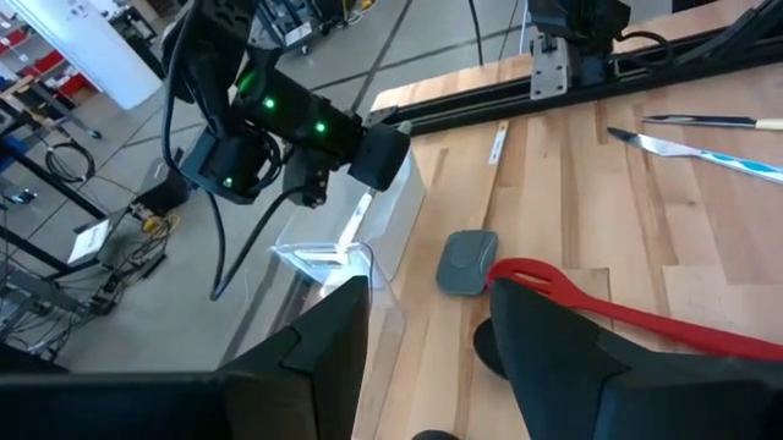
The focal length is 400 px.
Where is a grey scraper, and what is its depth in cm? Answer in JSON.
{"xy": [466, 259], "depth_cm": 44.7}
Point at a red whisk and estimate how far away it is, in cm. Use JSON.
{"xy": [613, 311], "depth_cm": 34.2}
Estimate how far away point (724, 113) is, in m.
0.438
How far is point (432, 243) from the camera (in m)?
0.497
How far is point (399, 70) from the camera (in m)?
2.879
